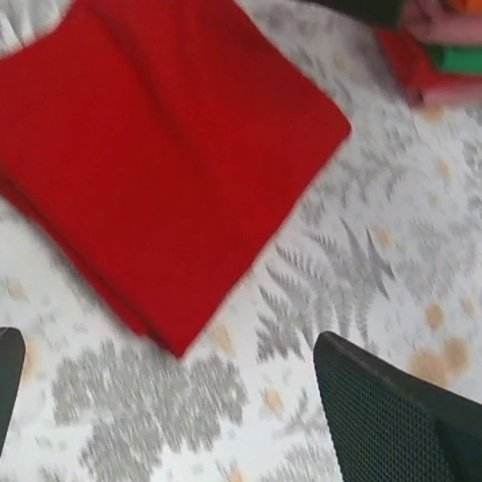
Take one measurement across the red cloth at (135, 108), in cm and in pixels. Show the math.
Physical size ≈ 19.9 cm
Edge pixels: (60, 26), (262, 248)
Size in pixels = √((262 - 60)² + (248 - 26)²) = 300 px
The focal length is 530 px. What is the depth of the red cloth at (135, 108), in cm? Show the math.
Distance from the camera = focal length × physical size / size in pixels = 530 × 19.9 / 300 = 35.2 cm
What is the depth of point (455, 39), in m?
0.426
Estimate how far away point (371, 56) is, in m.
0.490
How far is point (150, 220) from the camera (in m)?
0.340
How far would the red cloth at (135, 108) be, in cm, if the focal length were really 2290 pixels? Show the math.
Distance from the camera = focal length × physical size / size in pixels = 2290 × 19.9 / 300 = 151.9 cm
